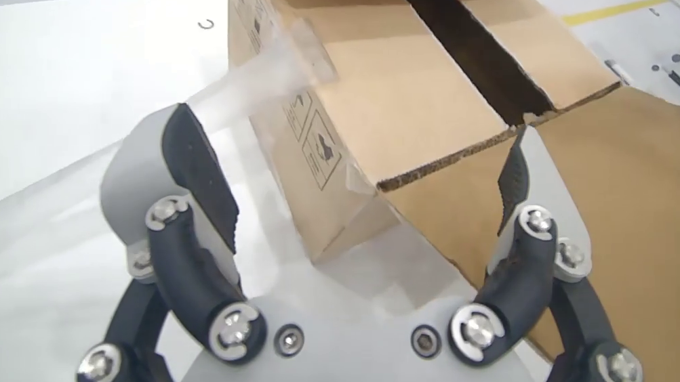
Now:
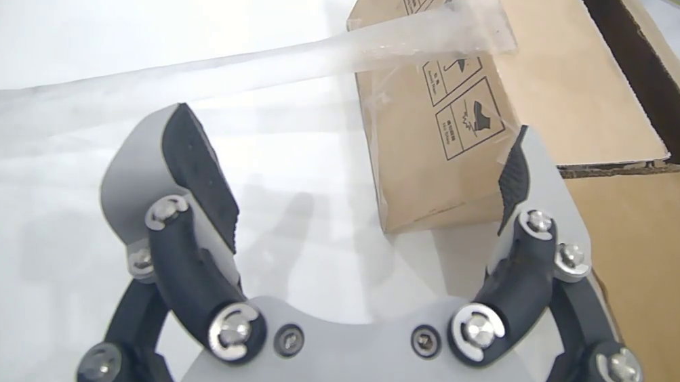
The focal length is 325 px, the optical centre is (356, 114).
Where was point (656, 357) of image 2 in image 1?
hidden
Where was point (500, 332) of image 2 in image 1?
on the gripper
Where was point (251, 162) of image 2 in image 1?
hidden
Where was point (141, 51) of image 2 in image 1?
[19, 170]
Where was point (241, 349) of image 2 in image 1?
on the gripper
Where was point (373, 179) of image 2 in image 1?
[290, 215]
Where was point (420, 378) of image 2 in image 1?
on the gripper
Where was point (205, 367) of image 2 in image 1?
on the gripper
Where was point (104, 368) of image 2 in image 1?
on the gripper
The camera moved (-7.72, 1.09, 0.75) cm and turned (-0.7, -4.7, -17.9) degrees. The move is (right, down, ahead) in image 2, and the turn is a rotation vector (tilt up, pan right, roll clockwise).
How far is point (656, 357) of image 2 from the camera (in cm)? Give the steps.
In image 1: hidden, so can't triangulate
Depth ≈ 11.4 cm
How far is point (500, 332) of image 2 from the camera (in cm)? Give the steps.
In image 1: it moves with the camera, so can't triangulate
Depth ≈ 5.7 cm
